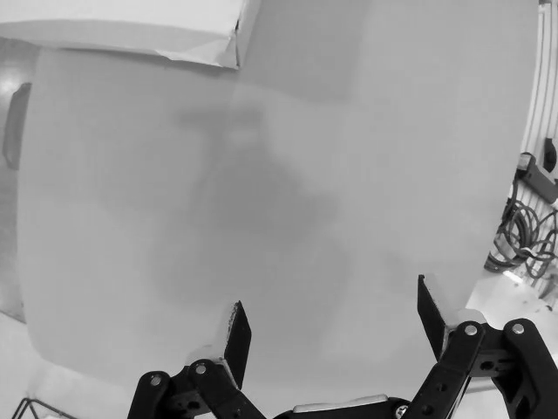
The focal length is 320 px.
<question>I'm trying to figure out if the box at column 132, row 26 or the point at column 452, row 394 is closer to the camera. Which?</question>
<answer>It looks like the point at column 452, row 394 is nearer.</answer>
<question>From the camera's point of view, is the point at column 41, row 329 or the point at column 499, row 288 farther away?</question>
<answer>The point at column 499, row 288 lies farther out.</answer>
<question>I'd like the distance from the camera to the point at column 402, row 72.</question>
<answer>It's roughly 29 cm from the lens.</answer>
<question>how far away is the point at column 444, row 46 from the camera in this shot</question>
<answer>Its depth is about 29 cm.</answer>
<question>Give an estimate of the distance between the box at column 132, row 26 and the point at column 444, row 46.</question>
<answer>Straight line: 32 cm.</answer>
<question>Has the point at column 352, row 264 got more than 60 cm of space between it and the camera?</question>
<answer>no</answer>
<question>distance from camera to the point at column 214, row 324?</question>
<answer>It's about 35 cm away.</answer>
